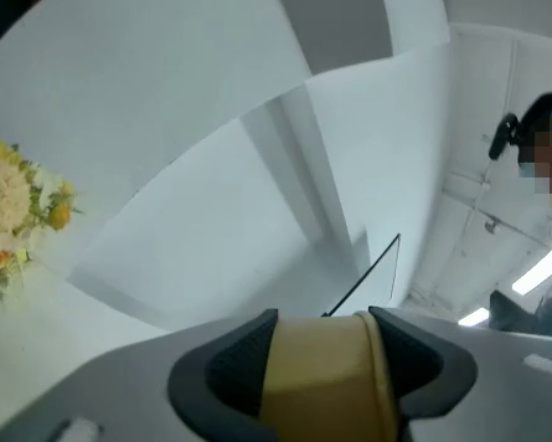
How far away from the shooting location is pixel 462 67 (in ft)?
2.355

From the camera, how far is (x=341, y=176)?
0.628m

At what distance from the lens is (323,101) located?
44.7cm

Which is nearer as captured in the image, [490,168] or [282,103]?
[282,103]

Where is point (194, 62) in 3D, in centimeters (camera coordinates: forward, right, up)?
(26.8, -15.6, 26.8)

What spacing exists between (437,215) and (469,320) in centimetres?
219.4

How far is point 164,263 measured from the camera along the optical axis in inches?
24.12

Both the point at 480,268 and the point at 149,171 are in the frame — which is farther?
the point at 480,268

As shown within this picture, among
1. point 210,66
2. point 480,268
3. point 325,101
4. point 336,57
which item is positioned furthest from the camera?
point 480,268

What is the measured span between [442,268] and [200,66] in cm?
357.6

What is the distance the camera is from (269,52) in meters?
0.313

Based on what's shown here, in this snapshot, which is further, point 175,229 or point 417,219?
point 417,219

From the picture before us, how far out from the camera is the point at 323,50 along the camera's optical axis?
1.058 ft

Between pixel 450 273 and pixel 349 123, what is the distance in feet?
10.765

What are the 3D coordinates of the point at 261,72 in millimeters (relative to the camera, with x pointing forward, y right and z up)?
(328, -44, 298)

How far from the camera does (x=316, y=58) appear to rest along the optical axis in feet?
1.121

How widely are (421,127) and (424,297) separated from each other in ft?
13.420

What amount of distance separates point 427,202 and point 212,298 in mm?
1797

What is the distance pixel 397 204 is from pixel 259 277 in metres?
0.904

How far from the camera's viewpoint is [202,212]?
0.603 m

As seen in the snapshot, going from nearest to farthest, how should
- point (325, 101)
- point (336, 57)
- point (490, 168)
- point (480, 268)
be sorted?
point (336, 57) < point (325, 101) < point (490, 168) < point (480, 268)

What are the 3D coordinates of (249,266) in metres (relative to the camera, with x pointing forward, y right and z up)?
(0.811, -0.115, -0.193)

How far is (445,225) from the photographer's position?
5.716ft
